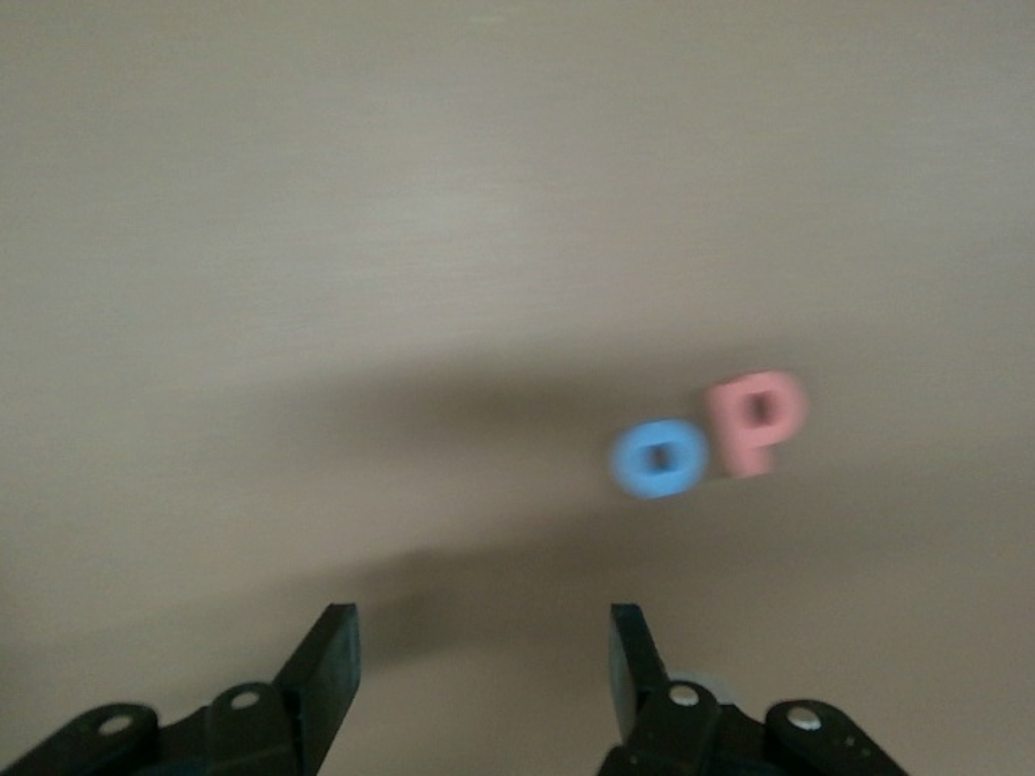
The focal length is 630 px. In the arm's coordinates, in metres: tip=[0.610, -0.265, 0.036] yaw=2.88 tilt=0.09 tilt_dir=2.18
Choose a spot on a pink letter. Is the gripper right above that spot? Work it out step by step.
Pink letter: pixel (756, 408)
Where the gripper would land: (481, 561)
Offset right in the picture ≈ 0.094 m
Offset up in the picture ≈ 0.049 m
Picture right, in the arm's axes = (cos(yaw), sin(yaw)) = (cos(2.88), sin(2.88)) = (-0.966, 0.259)
Picture up, in the arm's axes = (-sin(yaw), cos(yaw)) = (-0.259, -0.966)
Move = offset right × picture right + offset up × picture up = 0.094 × (-0.966, 0.259) + 0.049 × (-0.259, -0.966) = (-0.103, -0.023) m
Target = tip + move = (0.610, -0.265) + (-0.103, -0.023) = (0.507, -0.288) m
Length of the move = √((-0.103)² + (-0.023)²) = 0.106 m
Lined up (within 0.02 m)? 0.106 ≥ 0.02, so no
